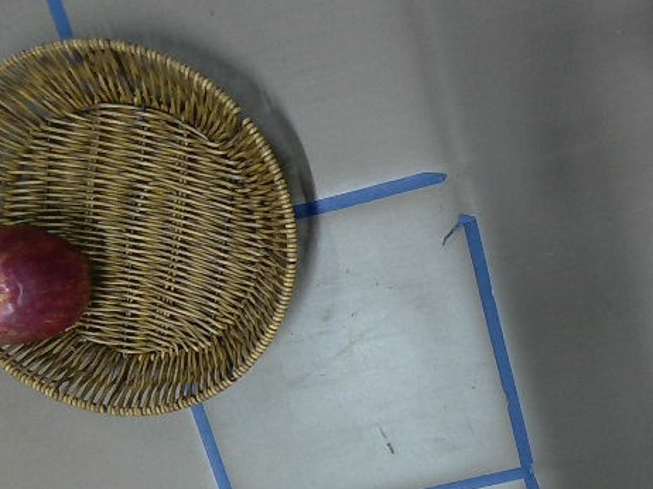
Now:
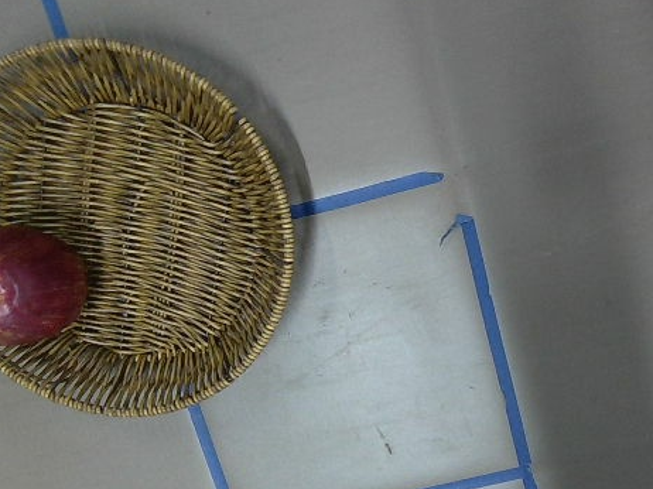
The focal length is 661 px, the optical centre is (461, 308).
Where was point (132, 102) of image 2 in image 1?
[136, 102]
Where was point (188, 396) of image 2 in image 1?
[191, 395]
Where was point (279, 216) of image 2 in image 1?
[282, 216]
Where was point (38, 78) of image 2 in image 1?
[43, 78]
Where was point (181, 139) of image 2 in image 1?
[185, 139]
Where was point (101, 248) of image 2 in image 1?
[105, 247]
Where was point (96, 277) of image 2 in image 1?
[100, 277]
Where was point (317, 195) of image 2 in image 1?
[320, 195]
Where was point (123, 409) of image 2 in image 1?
[126, 408]
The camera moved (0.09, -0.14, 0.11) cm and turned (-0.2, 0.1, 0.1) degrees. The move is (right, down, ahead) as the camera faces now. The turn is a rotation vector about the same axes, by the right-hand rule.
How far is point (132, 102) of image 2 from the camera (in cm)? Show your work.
Same point in image 1: (136, 102)
Lens distortion: small
Corrected for the turn = (136, 102) rotated by (0.2, -0.1, -0.1) degrees = (134, 100)
Parallax in x = 134 − 132 = 2 px, too small to triangulate
Depth by eye ≈ 44.8 cm
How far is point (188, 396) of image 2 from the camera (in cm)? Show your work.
Same point in image 1: (191, 395)
Lens distortion: small
Corrected for the turn = (191, 395) rotated by (0.2, -0.1, -0.1) degrees = (190, 393)
Parallax in y = 393 − 396 = -3 px, too small to triangulate
Depth by eye ≈ 47.7 cm
